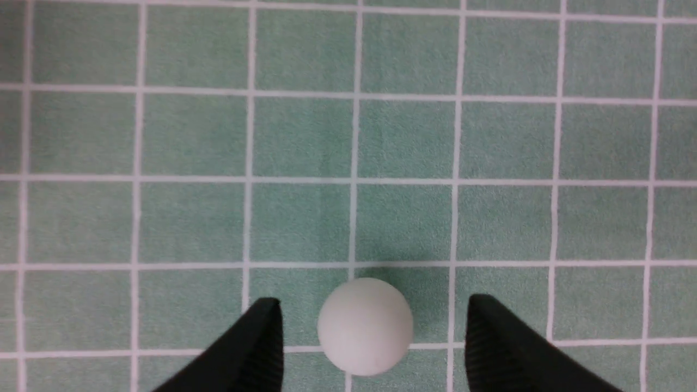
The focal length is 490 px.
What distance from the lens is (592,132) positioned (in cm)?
24.0

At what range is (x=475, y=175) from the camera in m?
0.235

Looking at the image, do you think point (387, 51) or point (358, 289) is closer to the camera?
point (358, 289)

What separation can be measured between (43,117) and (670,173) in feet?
0.964

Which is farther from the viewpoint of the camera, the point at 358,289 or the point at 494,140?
the point at 494,140

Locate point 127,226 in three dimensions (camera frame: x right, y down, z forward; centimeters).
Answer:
(-10.4, 1.0, 22.2)

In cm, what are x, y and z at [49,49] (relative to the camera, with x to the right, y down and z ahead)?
(-13.7, -6.9, 21.9)

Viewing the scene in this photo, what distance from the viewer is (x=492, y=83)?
23.5 cm

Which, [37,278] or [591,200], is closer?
[37,278]

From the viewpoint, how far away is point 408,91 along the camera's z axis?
9.13 inches

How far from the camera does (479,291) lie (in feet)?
0.780

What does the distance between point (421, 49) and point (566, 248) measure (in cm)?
11.8

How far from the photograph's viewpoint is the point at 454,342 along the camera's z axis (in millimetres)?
236

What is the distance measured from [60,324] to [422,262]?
6.50 inches

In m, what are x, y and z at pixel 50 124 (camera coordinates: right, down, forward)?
(-0.136, -0.035, 0.219)

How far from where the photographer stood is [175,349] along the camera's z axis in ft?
0.738

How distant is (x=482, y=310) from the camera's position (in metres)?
0.104

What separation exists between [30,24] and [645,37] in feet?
0.935

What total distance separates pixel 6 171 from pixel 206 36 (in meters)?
0.106

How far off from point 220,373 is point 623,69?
238mm

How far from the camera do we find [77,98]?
22.0 centimetres
